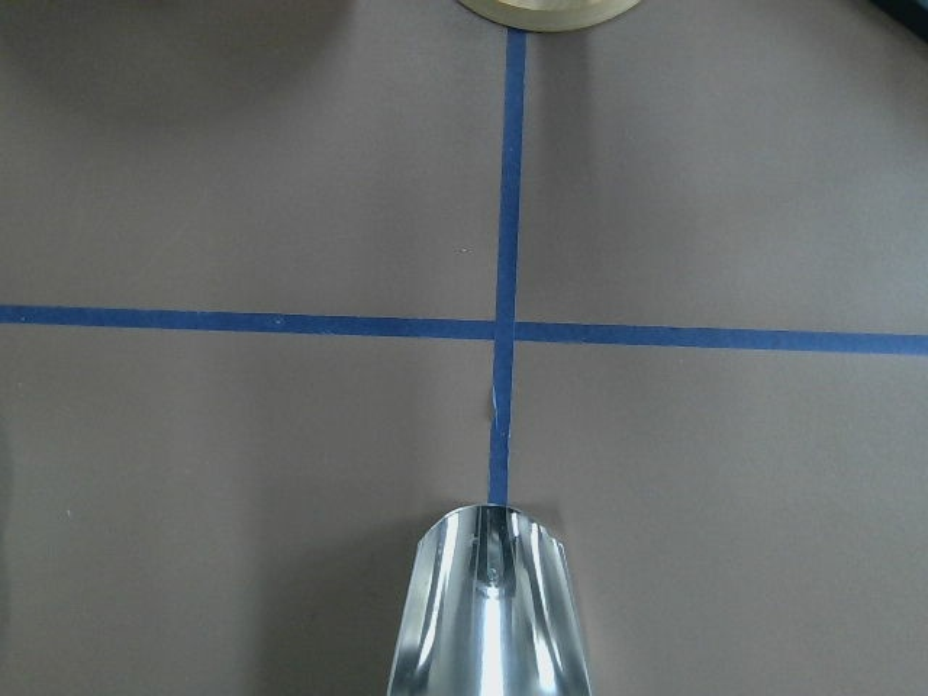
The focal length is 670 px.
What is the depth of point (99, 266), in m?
0.36
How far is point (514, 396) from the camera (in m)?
0.35
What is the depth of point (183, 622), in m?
0.35
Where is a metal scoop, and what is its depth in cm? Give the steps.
Position in the image: (474, 566)
Opposite edges: (406, 600), (572, 600)
Size in pixels = 572 - 406 = 166 px
Actual size ≈ 8.1 cm
Distance = focal length × actual size / size in pixels = 670 × 8.1 / 166 = 32.7 cm
